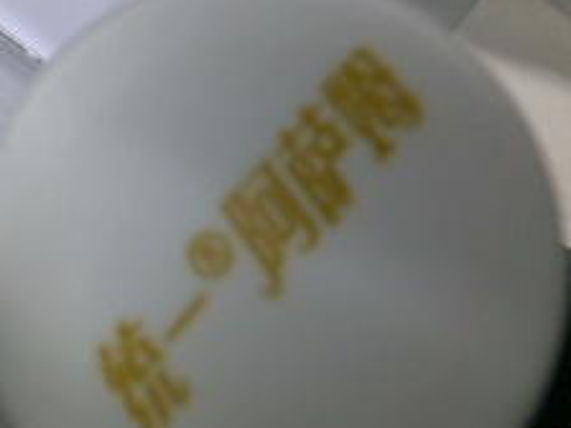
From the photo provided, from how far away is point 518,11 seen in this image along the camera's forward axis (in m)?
0.298

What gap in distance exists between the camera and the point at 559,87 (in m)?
0.300

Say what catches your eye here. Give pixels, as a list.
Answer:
- bottle [266, 228]

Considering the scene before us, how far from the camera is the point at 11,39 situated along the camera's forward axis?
0.301 meters

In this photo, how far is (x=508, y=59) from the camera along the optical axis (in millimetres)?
300

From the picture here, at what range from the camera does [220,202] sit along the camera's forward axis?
0.223ft
